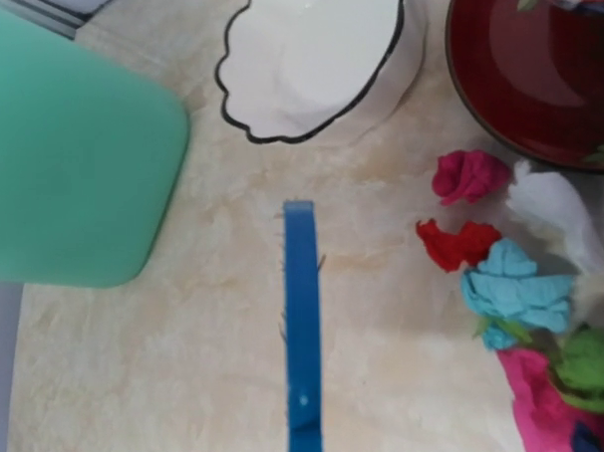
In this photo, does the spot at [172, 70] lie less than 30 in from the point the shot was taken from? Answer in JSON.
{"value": true}
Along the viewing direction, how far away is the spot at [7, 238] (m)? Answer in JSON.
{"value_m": 0.318}
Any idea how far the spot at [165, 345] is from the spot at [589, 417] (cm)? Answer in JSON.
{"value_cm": 29.7}
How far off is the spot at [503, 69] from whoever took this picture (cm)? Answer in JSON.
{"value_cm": 23.0}
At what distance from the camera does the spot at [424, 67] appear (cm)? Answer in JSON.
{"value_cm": 27.4}
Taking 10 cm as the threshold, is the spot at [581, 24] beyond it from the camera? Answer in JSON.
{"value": true}
